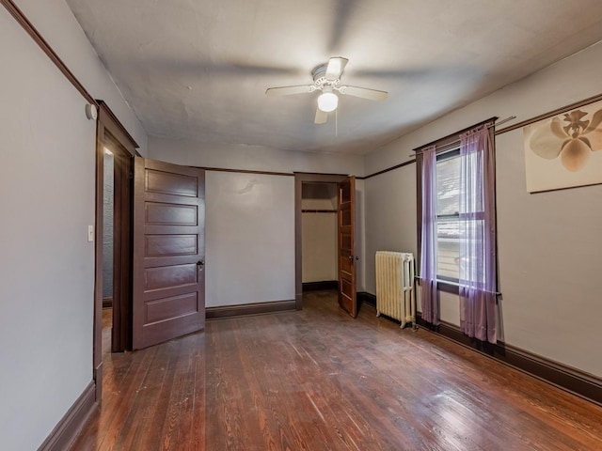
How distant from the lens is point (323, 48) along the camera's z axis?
2.11 meters

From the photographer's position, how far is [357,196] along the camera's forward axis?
5078mm

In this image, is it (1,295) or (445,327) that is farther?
(445,327)

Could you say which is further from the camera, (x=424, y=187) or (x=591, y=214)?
(x=424, y=187)

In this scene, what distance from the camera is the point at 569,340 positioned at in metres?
2.25

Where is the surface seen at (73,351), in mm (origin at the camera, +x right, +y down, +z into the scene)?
(-1449, 807, 1821)

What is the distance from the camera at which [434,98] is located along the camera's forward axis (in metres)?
2.93

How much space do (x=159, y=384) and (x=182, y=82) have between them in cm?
265

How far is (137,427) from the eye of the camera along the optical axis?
187 cm

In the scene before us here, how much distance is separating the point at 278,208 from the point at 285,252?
0.72 metres

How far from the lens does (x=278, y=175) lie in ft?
15.1

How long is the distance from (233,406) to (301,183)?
3355mm

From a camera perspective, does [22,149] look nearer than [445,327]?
Yes

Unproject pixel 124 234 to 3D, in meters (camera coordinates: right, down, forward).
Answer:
(-1.92, 0.10, 3.10)

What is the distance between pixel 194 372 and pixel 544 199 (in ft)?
11.2

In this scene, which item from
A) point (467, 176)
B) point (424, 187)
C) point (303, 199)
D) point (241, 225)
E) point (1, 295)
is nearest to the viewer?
point (1, 295)

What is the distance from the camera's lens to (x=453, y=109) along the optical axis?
3.22 metres

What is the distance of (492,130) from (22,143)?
356 centimetres

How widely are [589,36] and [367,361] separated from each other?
311 centimetres

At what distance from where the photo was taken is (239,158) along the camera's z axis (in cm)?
440

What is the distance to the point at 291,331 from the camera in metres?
3.72

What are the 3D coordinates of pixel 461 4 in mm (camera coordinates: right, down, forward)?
(955, -1319, 1700)

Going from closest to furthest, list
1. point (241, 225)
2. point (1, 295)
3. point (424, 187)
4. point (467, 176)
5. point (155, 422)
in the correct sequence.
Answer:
point (1, 295)
point (155, 422)
point (467, 176)
point (424, 187)
point (241, 225)
